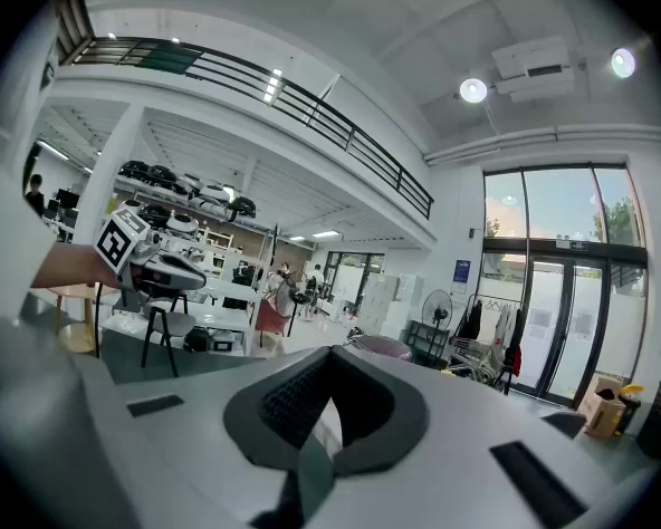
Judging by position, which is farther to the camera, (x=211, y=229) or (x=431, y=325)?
(x=211, y=229)

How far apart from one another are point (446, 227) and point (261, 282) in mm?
3877

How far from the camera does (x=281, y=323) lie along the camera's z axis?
2901 millimetres

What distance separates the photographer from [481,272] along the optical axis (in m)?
2.652

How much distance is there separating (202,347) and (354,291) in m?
4.386

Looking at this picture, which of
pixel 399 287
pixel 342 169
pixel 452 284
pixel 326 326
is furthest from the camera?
pixel 326 326

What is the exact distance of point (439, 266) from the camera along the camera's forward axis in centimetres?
329.3

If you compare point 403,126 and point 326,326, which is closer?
point 403,126

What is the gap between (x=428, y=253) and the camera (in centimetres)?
358.2

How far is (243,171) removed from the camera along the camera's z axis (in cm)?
263.8

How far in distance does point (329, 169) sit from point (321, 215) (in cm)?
213.9

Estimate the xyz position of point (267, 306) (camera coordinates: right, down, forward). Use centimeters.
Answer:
(-104.1, 68.8, 264.5)

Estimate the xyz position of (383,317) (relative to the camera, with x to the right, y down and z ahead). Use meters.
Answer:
(1.240, 1.243, 3.744)

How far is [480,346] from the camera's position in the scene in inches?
86.19

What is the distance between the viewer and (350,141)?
236.3 cm

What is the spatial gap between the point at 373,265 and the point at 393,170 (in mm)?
2872

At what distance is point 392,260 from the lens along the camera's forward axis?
4.376 meters

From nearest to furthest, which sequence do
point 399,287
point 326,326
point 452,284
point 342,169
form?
point 342,169, point 452,284, point 399,287, point 326,326

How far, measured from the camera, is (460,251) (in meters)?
2.975

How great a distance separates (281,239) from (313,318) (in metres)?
2.751

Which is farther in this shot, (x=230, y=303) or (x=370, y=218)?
(x=370, y=218)

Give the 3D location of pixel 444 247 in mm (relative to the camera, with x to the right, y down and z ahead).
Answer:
(2518, -388, 3283)

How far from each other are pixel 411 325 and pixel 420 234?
1.947 meters
